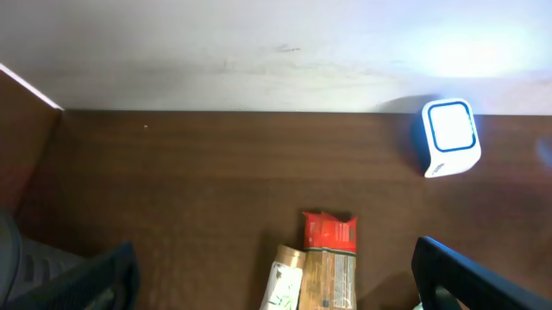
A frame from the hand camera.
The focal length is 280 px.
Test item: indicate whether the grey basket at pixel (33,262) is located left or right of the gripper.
left
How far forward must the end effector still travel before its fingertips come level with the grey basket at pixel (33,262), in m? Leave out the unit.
0.121
